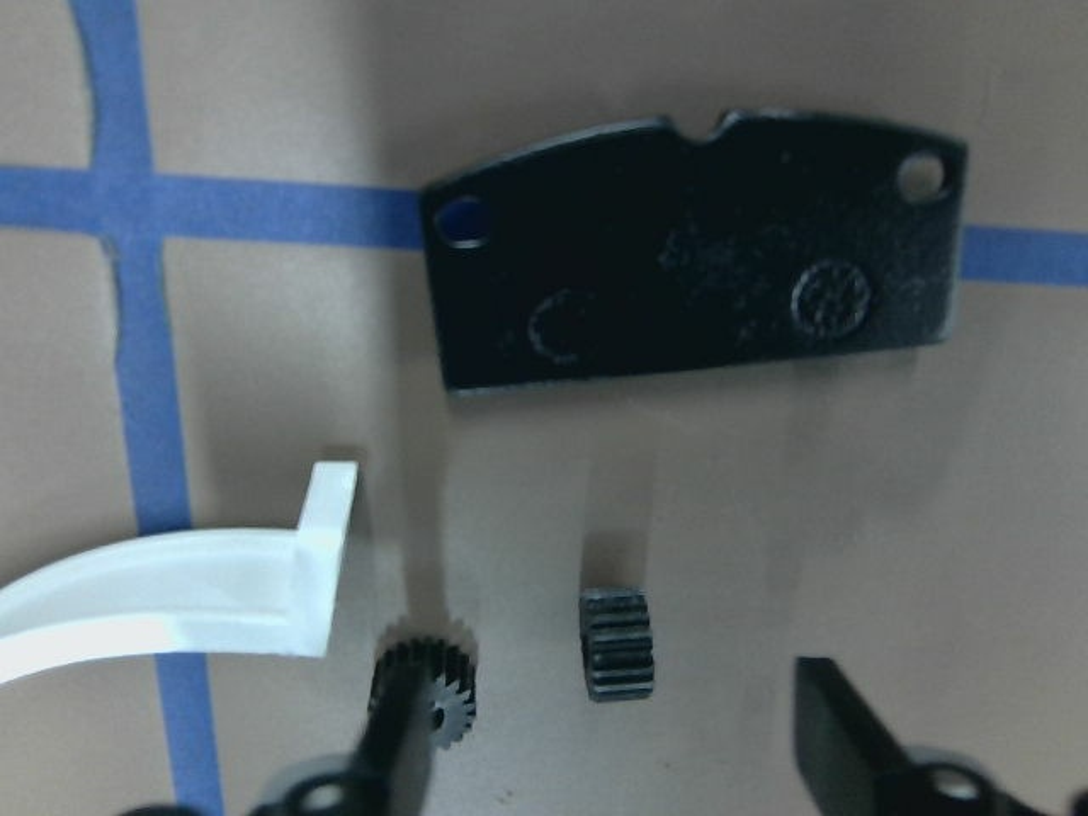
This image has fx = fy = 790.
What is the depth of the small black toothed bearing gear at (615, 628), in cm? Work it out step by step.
True size: about 2.1 cm
Opposite edges: (612, 588), (621, 699)
Size in the image = sqrt((621 - 612)^2 + (699 - 588)^2) = 111 px
Distance = focal length * true size / size in the image = 790 * 2.1 / 111 = 14.9 cm
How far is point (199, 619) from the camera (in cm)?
12.9
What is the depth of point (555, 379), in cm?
13.3
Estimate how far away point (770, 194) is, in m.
0.12
